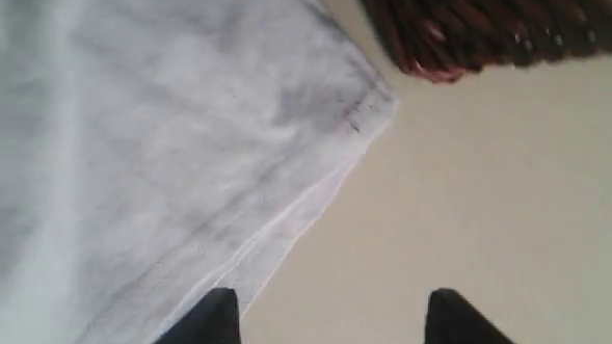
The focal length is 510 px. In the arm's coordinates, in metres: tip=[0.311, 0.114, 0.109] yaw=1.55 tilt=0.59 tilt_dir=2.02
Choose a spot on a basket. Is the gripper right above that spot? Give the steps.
Basket: pixel (453, 16)
Going straight down, the gripper lands at: (181, 230)
Error right in the image ≈ 0.121 m
Error up in the image ≈ 0.102 m
Image right, in the arm's axes = (cos(yaw), sin(yaw)) = (cos(1.55), sin(1.55)) = (0.021, 1.000)
Image up, in the arm's axes = (-sin(yaw), cos(yaw)) = (-1.000, 0.021)
Move = error right × image right + error up × image up = 0.121 × (0.021, 1.000) + 0.102 × (-1.000, 0.021) = (-0.099, 0.123) m
Target = tip + move = (0.311, 0.114) + (-0.099, 0.123) = (0.212, 0.237) m
Length of the move = √((-0.099)² + 0.123²) = 0.158 m
Lined up (within 0.02 m)? 0.158 ≥ 0.02, so no
